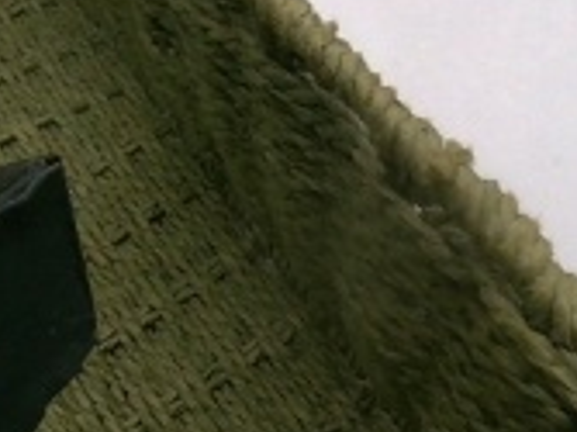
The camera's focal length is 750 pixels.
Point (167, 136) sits 239 millimeters from the camera.
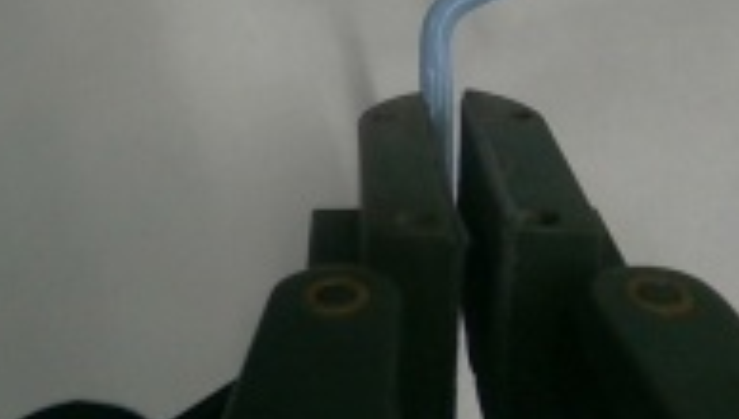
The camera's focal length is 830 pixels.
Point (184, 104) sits 133 millimeters from the camera.
